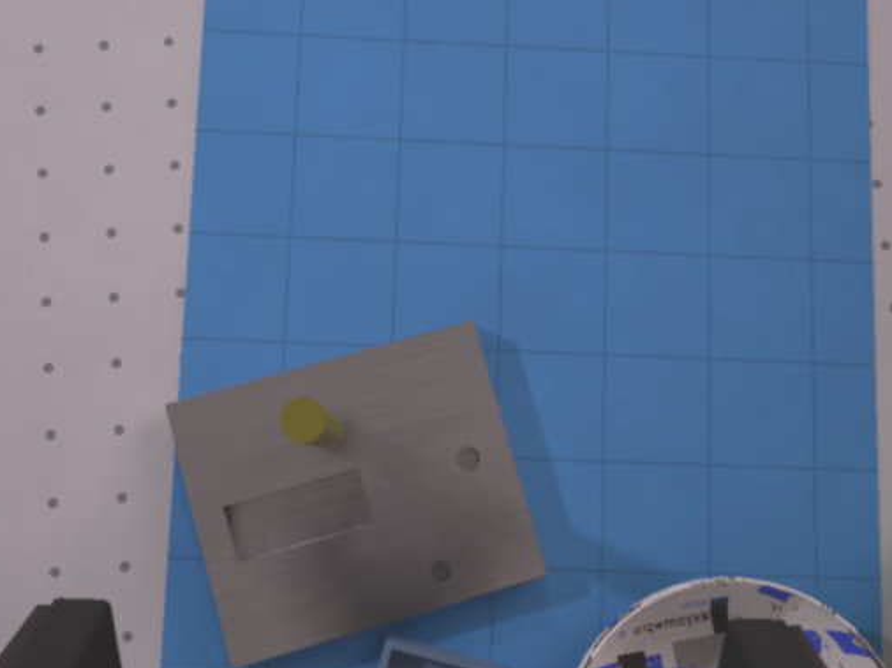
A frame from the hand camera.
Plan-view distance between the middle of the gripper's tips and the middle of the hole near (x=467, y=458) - 4 cm
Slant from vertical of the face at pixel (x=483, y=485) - 90 degrees
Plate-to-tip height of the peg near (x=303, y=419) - 7 cm
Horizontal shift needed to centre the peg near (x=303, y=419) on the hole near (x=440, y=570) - 6 cm
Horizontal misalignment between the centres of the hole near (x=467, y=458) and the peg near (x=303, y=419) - 5 cm
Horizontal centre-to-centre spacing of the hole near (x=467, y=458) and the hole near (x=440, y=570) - 4 cm
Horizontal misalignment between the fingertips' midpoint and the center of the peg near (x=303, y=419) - 5 cm
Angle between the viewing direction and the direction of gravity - 10 degrees
